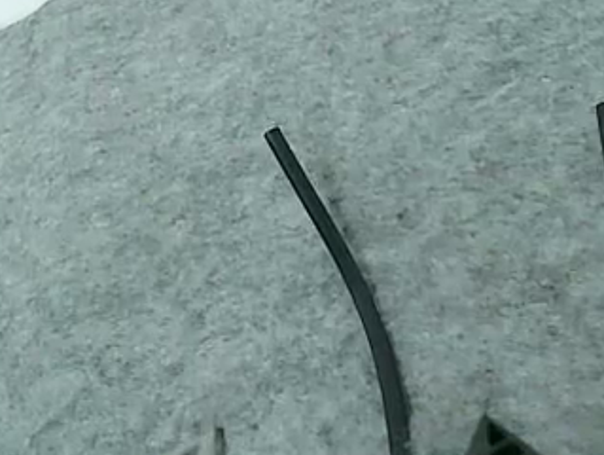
Q: What depth does the camera see the spot at pixel (x=603, y=304) at?
A: 21.4 centimetres.
Q: depth from camera for the spot at pixel (x=106, y=196)
A: 31.4 centimetres.
Q: How far from the camera would you say the spot at pixel (x=131, y=287) is?
A: 27.7 centimetres.
Q: How far away from the viewer does the spot at pixel (x=320, y=158) sit?
A: 29.0 centimetres.
Q: Checking: how far is the spot at pixel (x=457, y=91) from my camera right now?
A: 28.8 centimetres.
Q: Tell me the distance between the camera and the spot at pixel (x=65, y=93).
A: 37.0 centimetres.
Q: What is the direct line distance between the spot at pixel (x=404, y=158) and the spot at pixel (x=320, y=158)?
A: 3.0 centimetres.
